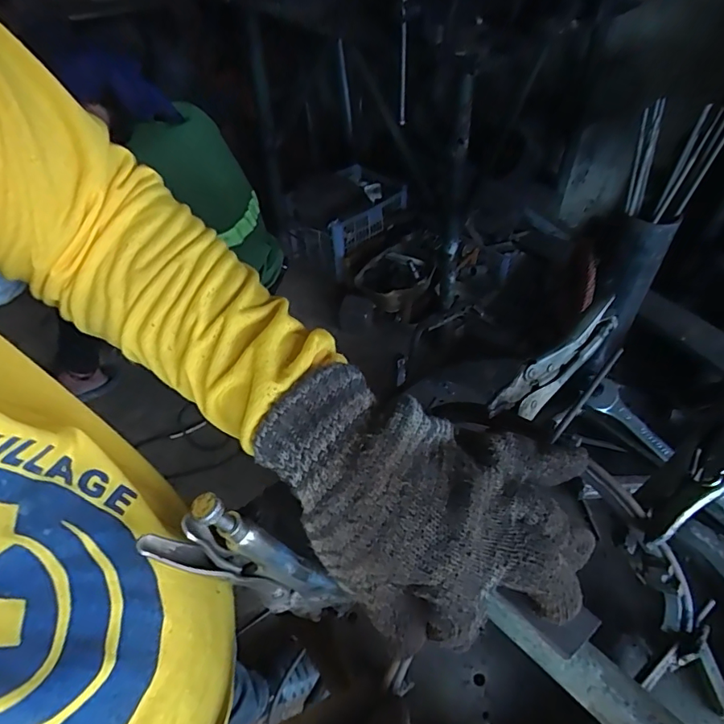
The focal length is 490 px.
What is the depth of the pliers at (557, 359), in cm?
39.4
